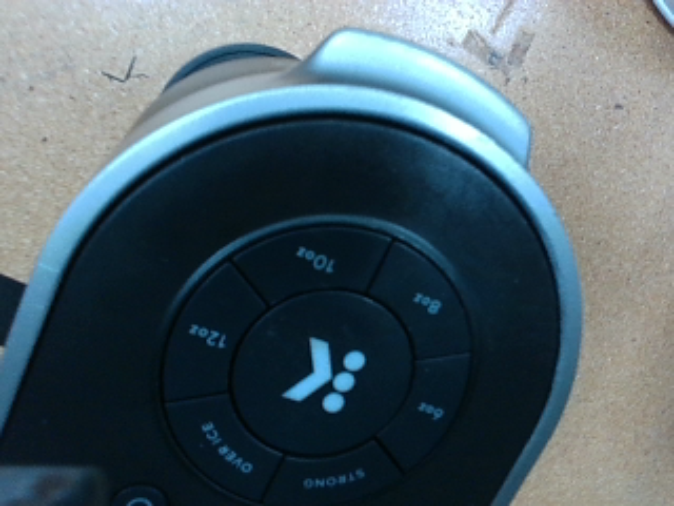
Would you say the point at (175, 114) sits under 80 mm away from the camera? no
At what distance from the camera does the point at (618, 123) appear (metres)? 0.472 m
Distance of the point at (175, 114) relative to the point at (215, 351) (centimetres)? 4.7 cm
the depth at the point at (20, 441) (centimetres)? 12.8 cm
